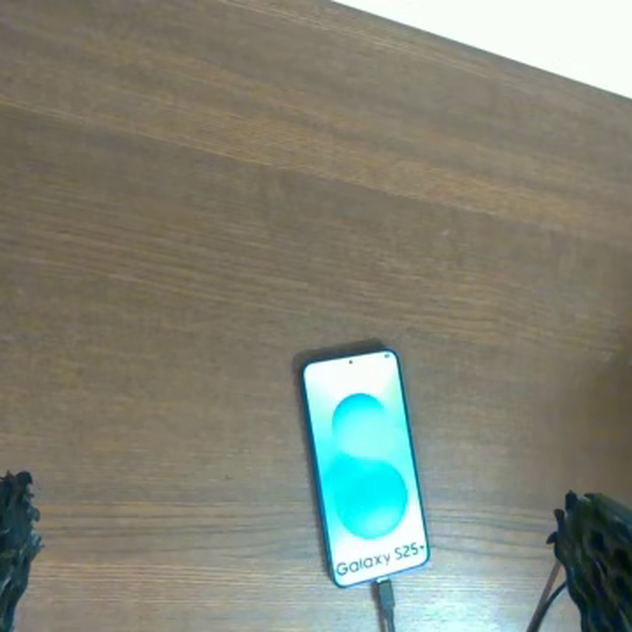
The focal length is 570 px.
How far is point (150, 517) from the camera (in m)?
0.365
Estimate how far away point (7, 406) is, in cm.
34.8
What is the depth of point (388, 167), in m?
0.449
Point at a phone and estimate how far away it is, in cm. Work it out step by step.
Position in the image: (374, 534)
Edge pixels: (347, 354), (382, 576)
Size in pixels = sqrt((382 - 347)^2 + (576 - 354)^2) = 225 px
True size ≈ 15.8 cm
Distance = focal length * true size / size in pixels = 570 * 15.8 / 225 = 40.0 cm
